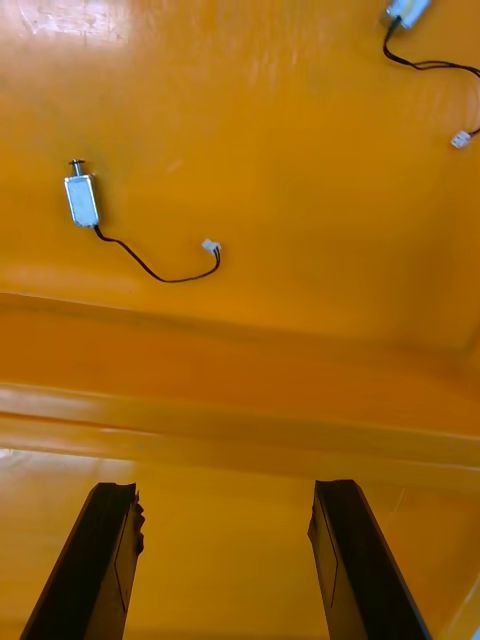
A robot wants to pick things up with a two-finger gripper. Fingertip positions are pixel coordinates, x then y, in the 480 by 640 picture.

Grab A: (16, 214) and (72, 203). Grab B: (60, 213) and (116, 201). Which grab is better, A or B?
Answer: B

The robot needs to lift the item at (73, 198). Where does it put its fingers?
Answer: [[48, 195], [123, 191]]

